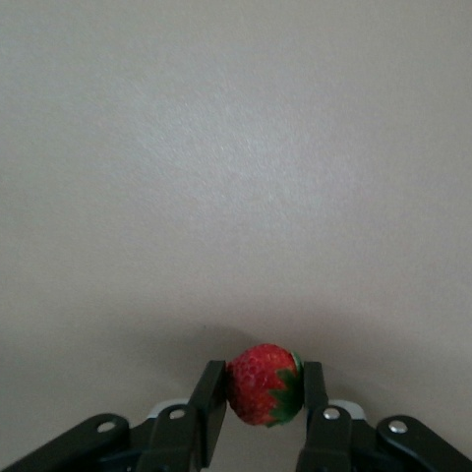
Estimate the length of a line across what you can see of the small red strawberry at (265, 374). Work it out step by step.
Real size ≈ 3.0 cm
Endpoints: (265, 344), (265, 424)
Size in the image = 424 - 344 = 80 px
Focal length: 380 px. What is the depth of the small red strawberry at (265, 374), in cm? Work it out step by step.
Distance = focal length × real size / size in the image = 380 × 3.0 / 80 = 14.2 cm
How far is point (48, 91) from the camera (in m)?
0.18
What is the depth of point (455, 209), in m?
0.18
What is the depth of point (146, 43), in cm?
18.0
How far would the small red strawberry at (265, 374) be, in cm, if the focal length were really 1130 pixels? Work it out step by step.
Distance = focal length × real size / size in the image = 1130 × 3.0 / 80 = 42.4 cm
